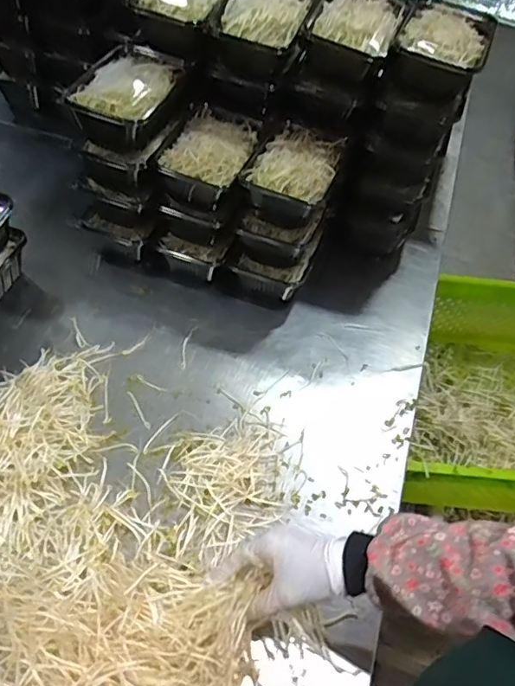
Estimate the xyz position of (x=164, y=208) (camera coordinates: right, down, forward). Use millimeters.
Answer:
(-138, -195, 821)

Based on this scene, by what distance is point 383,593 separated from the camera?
0.469m

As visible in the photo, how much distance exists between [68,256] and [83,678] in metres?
0.660

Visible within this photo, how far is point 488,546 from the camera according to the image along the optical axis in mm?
442

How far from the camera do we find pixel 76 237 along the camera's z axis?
967mm

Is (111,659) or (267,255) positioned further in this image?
(267,255)

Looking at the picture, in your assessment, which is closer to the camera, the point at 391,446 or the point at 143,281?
the point at 391,446

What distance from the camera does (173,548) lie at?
61.5 cm

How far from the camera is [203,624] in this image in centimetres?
51.8

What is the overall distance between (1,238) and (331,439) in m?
0.556

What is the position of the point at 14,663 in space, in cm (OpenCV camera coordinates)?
(-23.8, 31.4, 50.2)

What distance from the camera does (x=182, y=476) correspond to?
26.43 inches

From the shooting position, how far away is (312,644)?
0.567m

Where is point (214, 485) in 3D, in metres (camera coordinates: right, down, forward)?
(-0.054, 0.177, 0.662)

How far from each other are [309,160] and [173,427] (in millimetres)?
413

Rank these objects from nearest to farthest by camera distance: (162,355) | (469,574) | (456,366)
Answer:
(469,574), (162,355), (456,366)

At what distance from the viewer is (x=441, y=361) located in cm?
114.5

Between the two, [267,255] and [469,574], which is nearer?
[469,574]

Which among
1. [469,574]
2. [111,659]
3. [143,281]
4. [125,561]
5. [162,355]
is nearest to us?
[469,574]

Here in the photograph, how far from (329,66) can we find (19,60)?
667mm

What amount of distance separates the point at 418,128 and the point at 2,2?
782 millimetres

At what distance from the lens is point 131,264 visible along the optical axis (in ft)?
3.000

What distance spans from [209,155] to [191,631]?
61.2 centimetres
